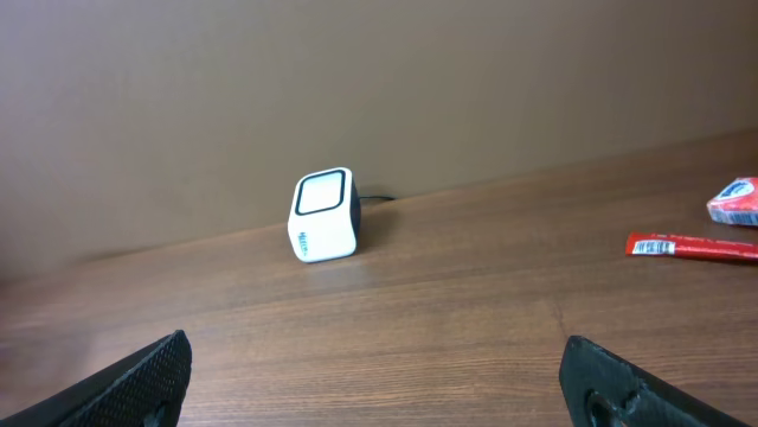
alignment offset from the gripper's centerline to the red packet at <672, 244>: right by 27.8cm and down by 10.5cm
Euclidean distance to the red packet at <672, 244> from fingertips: 38.5cm
